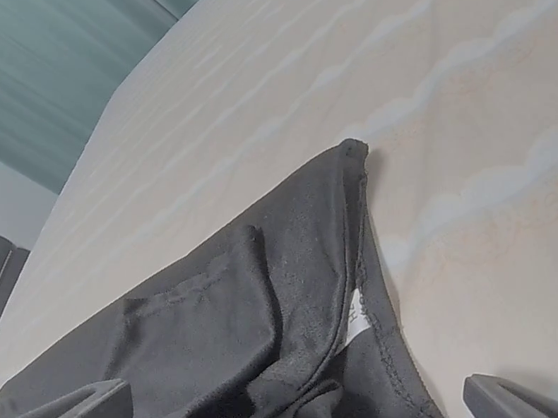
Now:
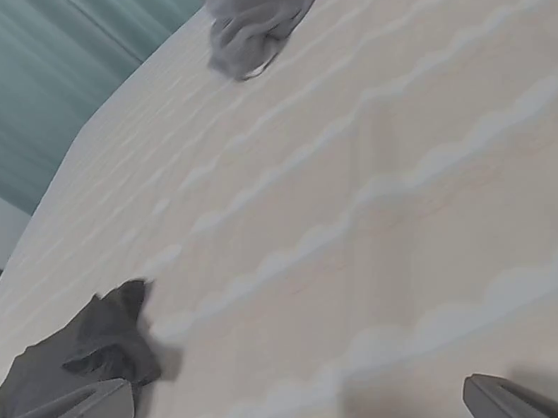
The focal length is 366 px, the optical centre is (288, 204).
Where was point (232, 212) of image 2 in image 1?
[515, 29]
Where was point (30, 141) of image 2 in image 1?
[58, 113]
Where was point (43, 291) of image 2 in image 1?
[106, 238]
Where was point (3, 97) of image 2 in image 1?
[28, 67]
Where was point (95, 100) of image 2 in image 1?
[127, 65]
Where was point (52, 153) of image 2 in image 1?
[81, 125]
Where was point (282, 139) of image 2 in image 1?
out of view
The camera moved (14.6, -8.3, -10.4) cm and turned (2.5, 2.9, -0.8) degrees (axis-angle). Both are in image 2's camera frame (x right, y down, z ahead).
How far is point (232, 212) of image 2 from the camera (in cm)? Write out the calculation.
Same point in image 1: (515, 29)
Lens distortion: too large to triangulate
Depth ≈ 26.5 cm
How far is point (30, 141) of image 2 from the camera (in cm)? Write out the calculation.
Same point in image 1: (58, 113)
Lens distortion: too large to triangulate
Depth ≈ 192.7 cm
